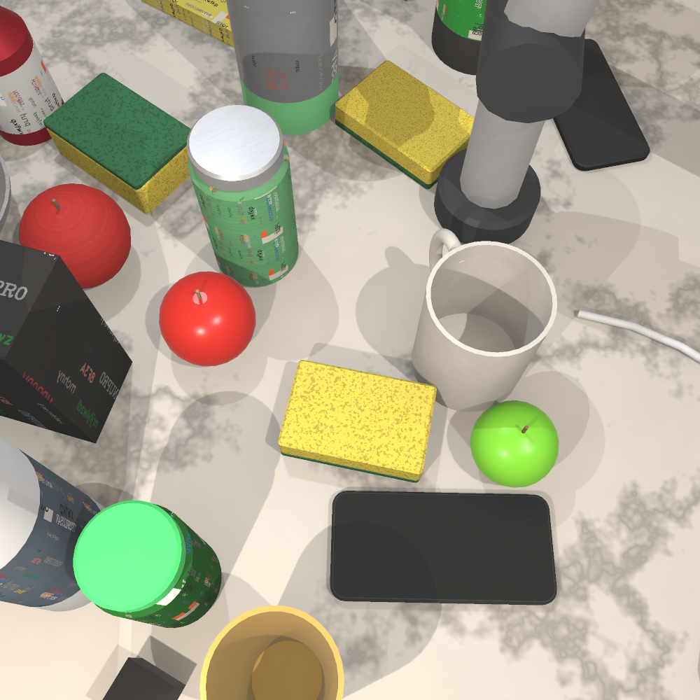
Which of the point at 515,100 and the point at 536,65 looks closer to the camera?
the point at 536,65

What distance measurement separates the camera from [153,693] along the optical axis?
16.83 inches

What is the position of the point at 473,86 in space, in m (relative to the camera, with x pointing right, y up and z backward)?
(0.116, 0.248, -0.670)

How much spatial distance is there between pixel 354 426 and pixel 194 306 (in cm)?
14.1

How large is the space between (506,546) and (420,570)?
0.203 ft

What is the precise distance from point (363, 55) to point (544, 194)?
0.736 ft

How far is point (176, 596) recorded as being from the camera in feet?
1.252

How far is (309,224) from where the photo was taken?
1.985ft

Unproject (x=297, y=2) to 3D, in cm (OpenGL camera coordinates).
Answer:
(-3.8, 25.3, -51.9)

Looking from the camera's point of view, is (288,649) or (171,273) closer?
(288,649)

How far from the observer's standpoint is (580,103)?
2.138 feet

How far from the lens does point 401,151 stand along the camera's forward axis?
0.606 metres

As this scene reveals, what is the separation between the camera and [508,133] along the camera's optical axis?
492 millimetres

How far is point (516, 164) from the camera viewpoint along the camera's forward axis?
0.523m

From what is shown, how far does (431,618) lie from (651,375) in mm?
251

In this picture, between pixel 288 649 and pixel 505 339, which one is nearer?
pixel 288 649

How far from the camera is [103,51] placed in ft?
2.243
